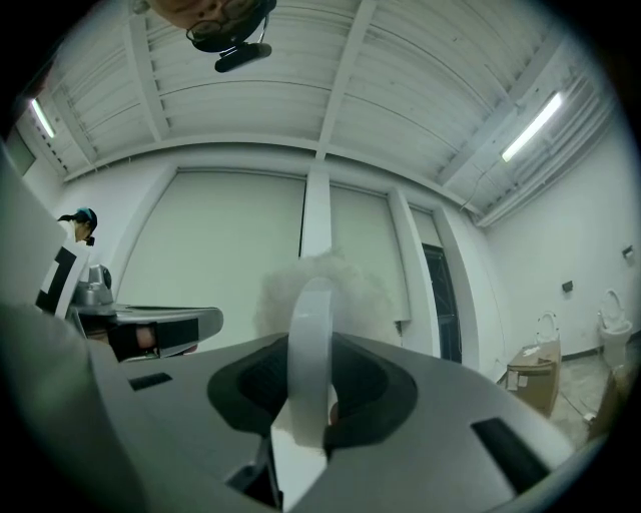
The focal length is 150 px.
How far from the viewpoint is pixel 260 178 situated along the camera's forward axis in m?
1.362

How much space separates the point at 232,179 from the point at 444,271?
100.44 inches

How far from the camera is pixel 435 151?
1.300 metres

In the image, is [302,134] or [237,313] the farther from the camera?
[302,134]

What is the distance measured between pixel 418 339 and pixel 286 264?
1.220m

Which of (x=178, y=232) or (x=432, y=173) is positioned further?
(x=432, y=173)

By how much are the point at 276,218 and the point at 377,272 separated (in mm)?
955

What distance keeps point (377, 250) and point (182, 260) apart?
1.578m

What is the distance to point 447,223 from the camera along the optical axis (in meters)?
1.596

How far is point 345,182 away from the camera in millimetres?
1551

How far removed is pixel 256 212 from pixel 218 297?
28.67 inches

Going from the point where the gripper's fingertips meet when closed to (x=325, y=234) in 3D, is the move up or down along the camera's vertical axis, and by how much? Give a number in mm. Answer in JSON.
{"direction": "up", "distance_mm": 220}

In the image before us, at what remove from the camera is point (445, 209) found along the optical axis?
169.3 centimetres

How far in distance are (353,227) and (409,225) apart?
562 mm

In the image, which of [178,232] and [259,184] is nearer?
[178,232]

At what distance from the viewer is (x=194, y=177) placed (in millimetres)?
1192

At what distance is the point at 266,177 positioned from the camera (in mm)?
1384

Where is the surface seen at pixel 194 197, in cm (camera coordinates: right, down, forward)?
(-113.2, -54.8, 110.3)

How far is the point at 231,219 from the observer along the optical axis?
1114mm

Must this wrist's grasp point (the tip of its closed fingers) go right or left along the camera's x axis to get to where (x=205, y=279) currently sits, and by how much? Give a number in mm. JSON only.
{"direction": "left", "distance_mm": 758}

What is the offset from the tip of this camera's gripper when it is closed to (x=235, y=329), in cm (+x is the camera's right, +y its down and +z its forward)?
(-50.3, 38.7, 70.9)

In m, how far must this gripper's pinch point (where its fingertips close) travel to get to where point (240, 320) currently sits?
0.946

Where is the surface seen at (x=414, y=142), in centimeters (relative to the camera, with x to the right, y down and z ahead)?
(104.5, -126.3, 126.1)

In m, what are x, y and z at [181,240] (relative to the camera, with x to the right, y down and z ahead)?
(-1.054, -0.130, 0.927)

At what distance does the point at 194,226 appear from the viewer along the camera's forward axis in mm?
1003
